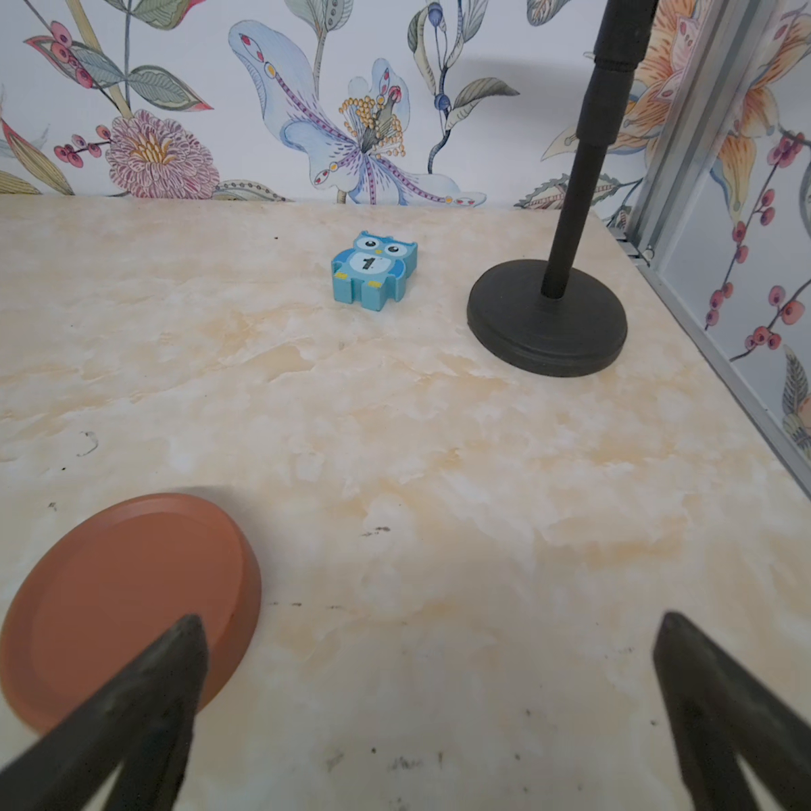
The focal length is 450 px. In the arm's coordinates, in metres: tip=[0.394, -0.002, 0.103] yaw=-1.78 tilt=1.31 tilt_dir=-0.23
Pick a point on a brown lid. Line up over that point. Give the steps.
Brown lid: at (158, 561)
Where the gripper would land: (412, 759)
Gap right in the picture ~ -0.102 m
Gap up in the picture ~ 0.052 m
Picture right, in the arm's axes = (cos(yaw), sin(yaw)) = (cos(-1.78), sin(-1.78)) = (-0.208, -0.978)
Picture up, in the arm's axes = (-sin(yaw), cos(yaw)) = (0.978, -0.208)
Move = gap right * picture right + gap up * picture up = -0.102 * (-0.208, -0.978) + 0.052 * (0.978, -0.208) = (0.072, 0.089) m
New position = tip + move = (0.394, -0.002) + (0.072, 0.089) = (0.466, 0.087) m
Length of the move = sqrt(0.072**2 + 0.089**2) = 0.114 m
Lined up before moving (within 0.02 m)? 0.114 >= 0.02, so no
